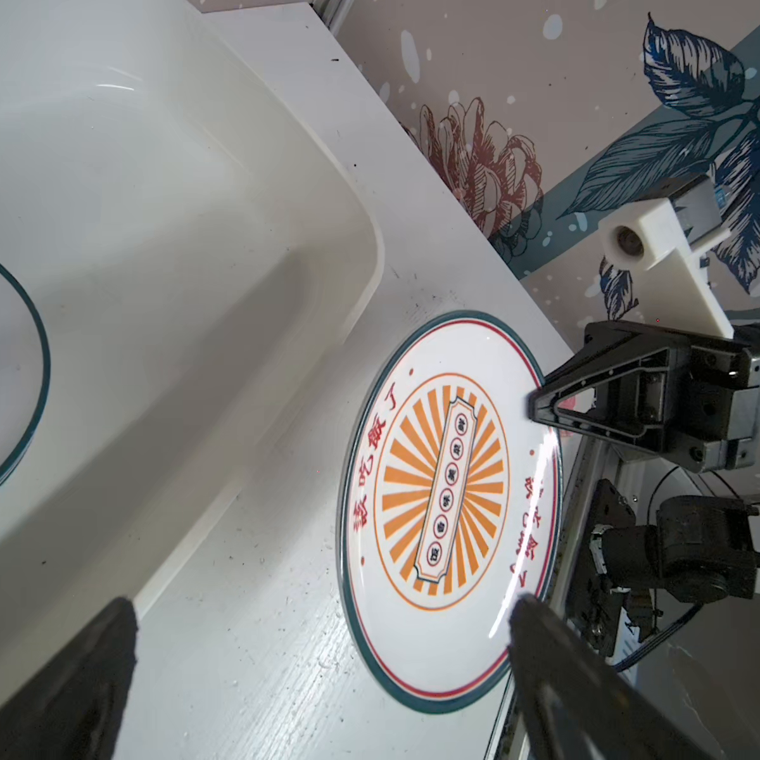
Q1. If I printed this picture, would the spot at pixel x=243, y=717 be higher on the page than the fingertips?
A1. No.

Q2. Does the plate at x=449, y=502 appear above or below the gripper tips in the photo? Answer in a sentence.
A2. The plate at x=449, y=502 appears above the gripper tips in the photo.

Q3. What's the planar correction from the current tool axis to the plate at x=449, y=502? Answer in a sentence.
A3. The alignment correction needed for the plate at x=449, y=502 in the tool frame is 6.6 cm right and 6.4 cm down.

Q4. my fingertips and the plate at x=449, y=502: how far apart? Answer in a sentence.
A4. The straight-line distance between the gripper tips and the plate at x=449, y=502 is 13.8 cm.

